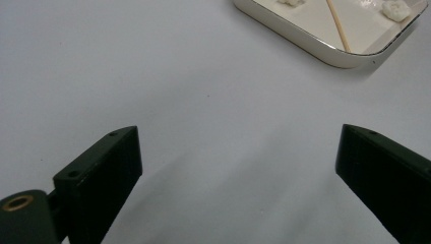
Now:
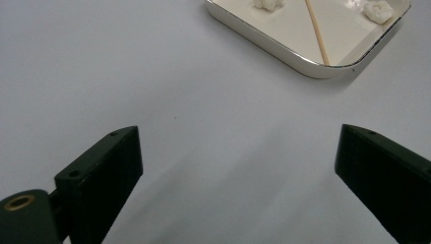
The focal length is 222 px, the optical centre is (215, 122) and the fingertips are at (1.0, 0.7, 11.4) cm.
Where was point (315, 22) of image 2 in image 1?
[335, 17]
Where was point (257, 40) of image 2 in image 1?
[283, 29]
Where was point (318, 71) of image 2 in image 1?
[341, 59]
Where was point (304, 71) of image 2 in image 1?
[327, 60]
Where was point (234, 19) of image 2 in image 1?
[260, 9]
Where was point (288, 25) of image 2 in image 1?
[310, 19]
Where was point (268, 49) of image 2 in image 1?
[293, 38]
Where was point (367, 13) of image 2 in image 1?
[385, 12]
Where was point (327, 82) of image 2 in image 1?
[349, 72]
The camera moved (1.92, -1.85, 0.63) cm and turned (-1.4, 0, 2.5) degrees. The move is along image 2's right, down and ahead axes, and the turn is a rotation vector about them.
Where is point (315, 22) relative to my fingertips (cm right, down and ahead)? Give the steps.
Same point in image 1: (335, 17)
Lens distortion: small
Corrected for the turn = (335, 17) rotated by (1.4, 0, -2.5) degrees = (332, 5)
Shift in x = 332 - 315 = 17 px
Pixels from centre = 332 - 215 = 117 px
Depth = (focal length * move right - pixels from centre * move ahead) / shift = (222 * 1.92 - 117 * 0.63) / 17 = (426.24 - 73.71) / 17 = 352.53 / 17 = 20.7 cm
Right of the camera = (x - centre x) * depth / focal length = (315 - 215) * 20.7 / 222 = 9.3 cm
Down from the camera = (y - centre y) * depth / focal length = (22 - 122) * 20.7 / 222 = -9.3 cm
Offset = (right, down, depth) - fingertips = (9.3, -9.3, 20.7) - (1.0, 0.7, 11.4) = (8.3, -10.0, 9.3) cm
Is that point where the fingertips would close? no
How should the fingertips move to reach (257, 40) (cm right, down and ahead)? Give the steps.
Same point in image 1: (283, 29)
Lens distortion: small
Corrected for the turn = (283, 29) rotated by (1.4, 0, -2.5) degrees = (279, 20)
Shift in x = 279 - 257 = 22 px
Pixels from centre = 279 - 215 = 64 px
Depth = (focal length * move right - pixels from centre * move ahead) / shift = (222 * 1.92 - 64 * 0.63) / 22 = (426.24 - 40.32) / 22 = 385.92 / 22 = 17.5 cm
Right of the camera = (x - centre x) * depth / focal length = (257 - 215) * 17.5 / 222 = 3.3 cm
Down from the camera = (y - centre y) * depth / focal length = (40 - 122) * 17.5 / 222 = -6.5 cm
Offset = (right, down, depth) - fingertips = (3.3, -6.5, 17.5) - (1.0, 0.7, 11.4) = (2.3, -7.2, 6.1) cm
Is that point where the fingertips would close? no
